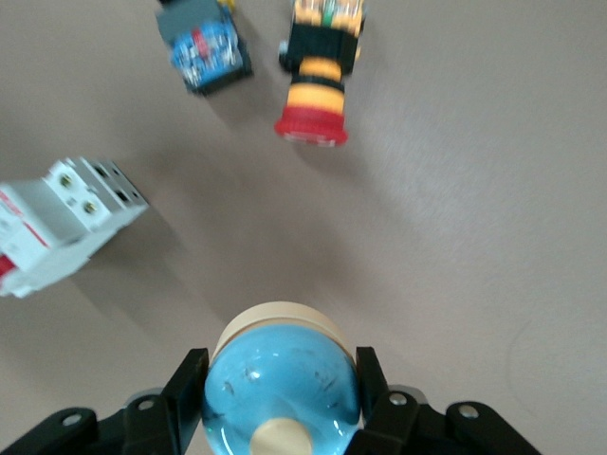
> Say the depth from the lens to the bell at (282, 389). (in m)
around 0.11 m
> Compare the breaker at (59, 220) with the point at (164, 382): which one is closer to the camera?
the breaker at (59, 220)
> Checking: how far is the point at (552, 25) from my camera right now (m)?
around 0.19 m
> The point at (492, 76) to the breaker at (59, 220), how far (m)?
around 0.23 m
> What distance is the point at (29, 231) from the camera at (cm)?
around 17 cm
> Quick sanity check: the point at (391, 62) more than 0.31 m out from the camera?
no
